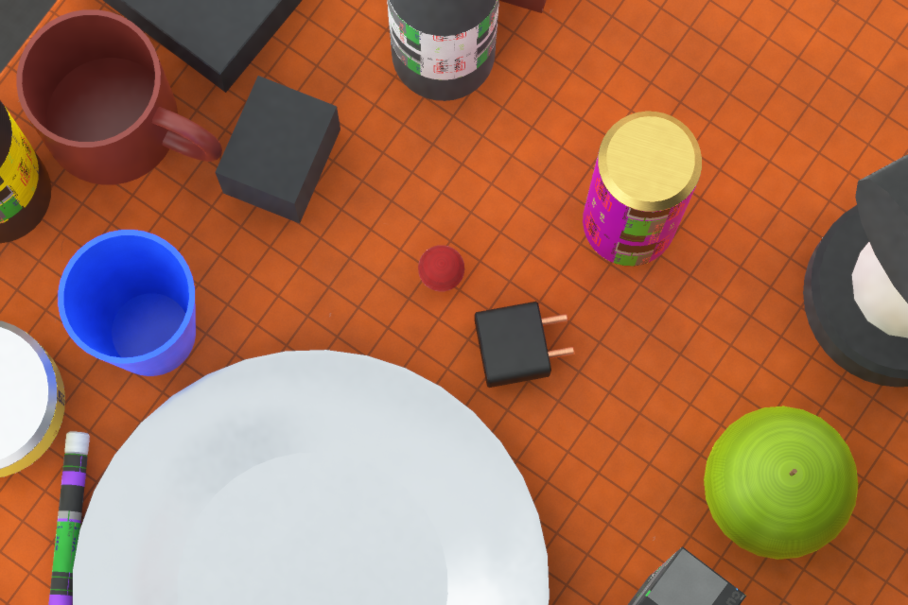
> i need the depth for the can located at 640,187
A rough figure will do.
110 cm
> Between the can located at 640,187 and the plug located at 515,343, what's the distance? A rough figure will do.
14 cm
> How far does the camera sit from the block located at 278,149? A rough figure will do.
120 cm
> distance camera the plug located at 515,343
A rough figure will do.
120 cm
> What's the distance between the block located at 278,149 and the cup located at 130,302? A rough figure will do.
12 cm
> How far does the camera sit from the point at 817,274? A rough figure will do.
120 cm
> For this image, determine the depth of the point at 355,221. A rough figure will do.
124 cm
